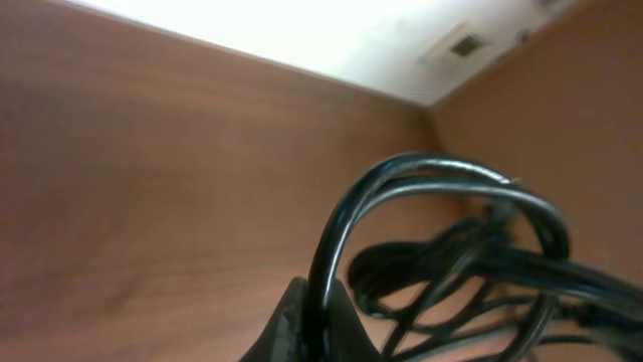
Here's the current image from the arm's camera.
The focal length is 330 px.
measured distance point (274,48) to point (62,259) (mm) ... 491
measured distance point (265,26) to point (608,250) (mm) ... 858
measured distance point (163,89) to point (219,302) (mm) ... 317
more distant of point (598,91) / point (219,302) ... point (598,91)
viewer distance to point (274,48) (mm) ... 638
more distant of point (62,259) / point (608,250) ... point (608,250)
